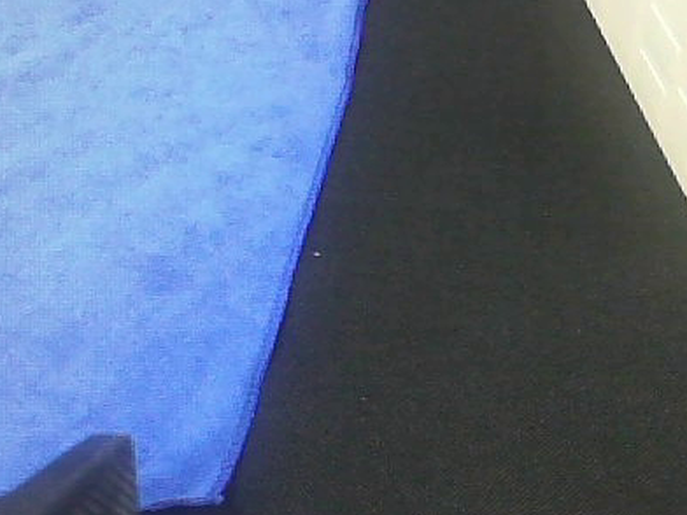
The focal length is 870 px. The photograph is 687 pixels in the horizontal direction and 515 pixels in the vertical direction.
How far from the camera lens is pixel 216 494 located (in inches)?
14.52

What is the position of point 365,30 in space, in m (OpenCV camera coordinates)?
(0.014, -0.146, 0.566)

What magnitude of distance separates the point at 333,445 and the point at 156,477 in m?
0.075

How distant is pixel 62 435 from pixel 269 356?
0.308ft

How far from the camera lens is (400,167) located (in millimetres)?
488

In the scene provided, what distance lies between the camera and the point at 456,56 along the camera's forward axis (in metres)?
0.547

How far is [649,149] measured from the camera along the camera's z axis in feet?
1.603

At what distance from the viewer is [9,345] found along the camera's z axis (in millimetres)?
422

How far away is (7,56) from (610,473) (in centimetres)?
42.7

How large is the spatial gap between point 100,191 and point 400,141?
16.6 centimetres

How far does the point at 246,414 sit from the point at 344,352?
5.3cm

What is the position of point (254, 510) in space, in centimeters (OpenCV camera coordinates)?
(-3.6, 10.5, 36.5)

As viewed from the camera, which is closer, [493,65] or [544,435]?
[544,435]

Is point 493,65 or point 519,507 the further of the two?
point 493,65

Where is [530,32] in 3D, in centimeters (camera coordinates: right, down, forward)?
(12.0, -14.5, 56.0)

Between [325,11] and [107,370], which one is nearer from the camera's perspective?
[107,370]

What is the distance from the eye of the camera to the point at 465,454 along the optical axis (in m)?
0.376

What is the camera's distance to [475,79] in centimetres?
53.2

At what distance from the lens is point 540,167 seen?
484 mm

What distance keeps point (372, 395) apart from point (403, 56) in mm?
243

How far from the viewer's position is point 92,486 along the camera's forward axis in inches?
4.10
